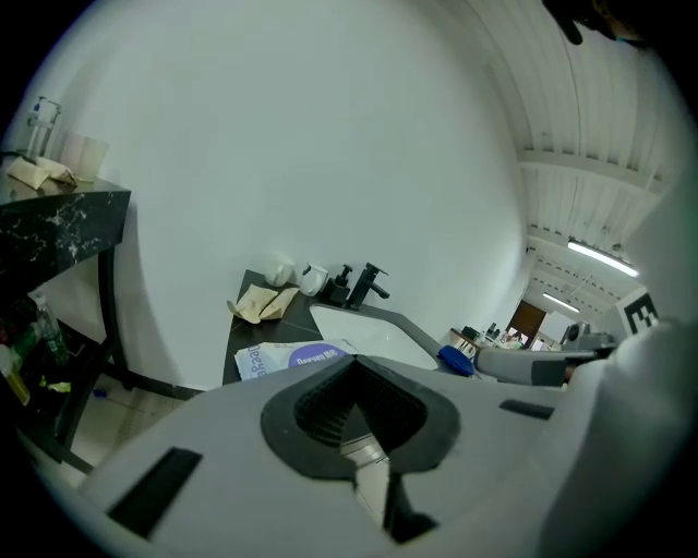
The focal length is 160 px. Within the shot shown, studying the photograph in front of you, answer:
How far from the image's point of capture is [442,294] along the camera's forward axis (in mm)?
1048

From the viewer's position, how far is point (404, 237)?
693mm

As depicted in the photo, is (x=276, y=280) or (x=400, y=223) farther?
(x=400, y=223)

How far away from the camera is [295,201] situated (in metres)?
0.45

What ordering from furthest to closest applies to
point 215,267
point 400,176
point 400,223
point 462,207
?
point 462,207 → point 400,223 → point 400,176 → point 215,267

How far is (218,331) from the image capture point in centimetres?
46.5

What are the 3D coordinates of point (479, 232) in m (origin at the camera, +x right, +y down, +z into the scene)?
(0.964, -0.335, 1.023)

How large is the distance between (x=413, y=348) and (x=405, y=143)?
2.591 ft

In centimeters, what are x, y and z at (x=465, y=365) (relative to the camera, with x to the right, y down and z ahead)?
(41.2, 31.7, 47.8)

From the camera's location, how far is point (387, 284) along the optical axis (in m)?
0.76

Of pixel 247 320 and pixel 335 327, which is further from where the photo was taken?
pixel 335 327

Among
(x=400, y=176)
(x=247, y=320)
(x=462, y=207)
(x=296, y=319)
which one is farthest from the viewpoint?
(x=462, y=207)

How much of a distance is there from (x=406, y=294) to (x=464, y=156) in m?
0.85

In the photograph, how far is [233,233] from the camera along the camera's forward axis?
15.85 inches

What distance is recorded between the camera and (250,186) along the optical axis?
37.6 cm

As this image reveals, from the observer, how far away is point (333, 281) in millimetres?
574

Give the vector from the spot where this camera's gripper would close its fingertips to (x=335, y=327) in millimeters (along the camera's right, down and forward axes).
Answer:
(-51, 92, 353)

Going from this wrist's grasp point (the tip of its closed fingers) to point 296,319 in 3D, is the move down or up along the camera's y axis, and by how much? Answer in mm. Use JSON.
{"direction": "down", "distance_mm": 43}

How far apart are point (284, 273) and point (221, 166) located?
13.45 inches

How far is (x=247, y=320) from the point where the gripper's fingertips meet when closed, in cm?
24.1

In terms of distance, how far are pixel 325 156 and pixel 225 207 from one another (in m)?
0.33

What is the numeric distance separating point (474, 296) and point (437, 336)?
60.4cm

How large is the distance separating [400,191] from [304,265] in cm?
47.0

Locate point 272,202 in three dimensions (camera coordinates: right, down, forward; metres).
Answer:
(-0.222, -0.215, 0.420)

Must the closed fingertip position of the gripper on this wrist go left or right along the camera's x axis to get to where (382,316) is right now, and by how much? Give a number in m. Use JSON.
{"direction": "right", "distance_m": 0.135}

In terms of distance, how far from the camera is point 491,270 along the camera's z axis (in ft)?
4.77

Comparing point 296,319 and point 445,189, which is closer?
point 296,319
